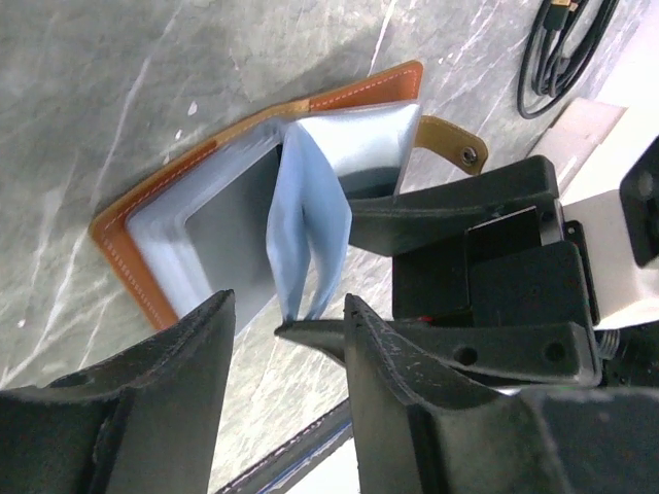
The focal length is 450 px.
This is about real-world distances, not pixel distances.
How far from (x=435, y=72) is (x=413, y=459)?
10.04 inches

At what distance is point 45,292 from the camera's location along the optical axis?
148mm

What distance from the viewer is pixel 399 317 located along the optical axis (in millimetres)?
230

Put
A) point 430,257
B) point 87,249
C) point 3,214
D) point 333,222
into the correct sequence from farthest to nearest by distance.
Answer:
1. point 430,257
2. point 333,222
3. point 87,249
4. point 3,214

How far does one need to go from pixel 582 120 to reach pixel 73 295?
1.866 feet

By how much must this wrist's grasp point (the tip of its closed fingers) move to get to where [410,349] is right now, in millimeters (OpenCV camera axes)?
(31, 4, -52)

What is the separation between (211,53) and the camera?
5.89 inches

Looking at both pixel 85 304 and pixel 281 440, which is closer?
pixel 85 304

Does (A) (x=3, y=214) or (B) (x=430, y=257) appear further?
(B) (x=430, y=257)

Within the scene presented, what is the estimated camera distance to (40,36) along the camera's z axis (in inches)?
4.31

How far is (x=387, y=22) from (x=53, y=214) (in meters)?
0.169

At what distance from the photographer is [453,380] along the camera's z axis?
80 millimetres

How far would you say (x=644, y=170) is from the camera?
18.0 cm

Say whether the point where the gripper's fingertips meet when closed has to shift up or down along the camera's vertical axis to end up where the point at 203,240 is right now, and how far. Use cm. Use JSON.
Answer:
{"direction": "up", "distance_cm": 2.1}

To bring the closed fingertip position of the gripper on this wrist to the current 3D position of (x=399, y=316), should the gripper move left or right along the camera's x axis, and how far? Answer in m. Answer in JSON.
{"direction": "right", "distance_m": 0.049}

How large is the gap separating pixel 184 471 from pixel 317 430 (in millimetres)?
423

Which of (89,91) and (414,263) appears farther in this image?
(414,263)

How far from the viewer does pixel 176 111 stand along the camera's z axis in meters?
0.151

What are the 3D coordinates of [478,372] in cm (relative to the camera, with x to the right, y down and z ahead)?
(5.9, 4.9, 17.8)

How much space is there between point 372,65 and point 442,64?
7.3cm

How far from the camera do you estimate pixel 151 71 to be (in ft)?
0.449

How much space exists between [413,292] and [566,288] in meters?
0.069

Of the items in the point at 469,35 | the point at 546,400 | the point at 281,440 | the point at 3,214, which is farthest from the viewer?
the point at 281,440

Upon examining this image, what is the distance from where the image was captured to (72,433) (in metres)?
0.049

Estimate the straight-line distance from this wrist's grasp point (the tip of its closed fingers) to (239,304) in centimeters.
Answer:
7.7

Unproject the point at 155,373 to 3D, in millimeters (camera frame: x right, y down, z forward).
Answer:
(-31, 23, 79)

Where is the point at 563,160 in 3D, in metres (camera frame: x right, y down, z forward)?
(0.270, -0.100, 0.525)
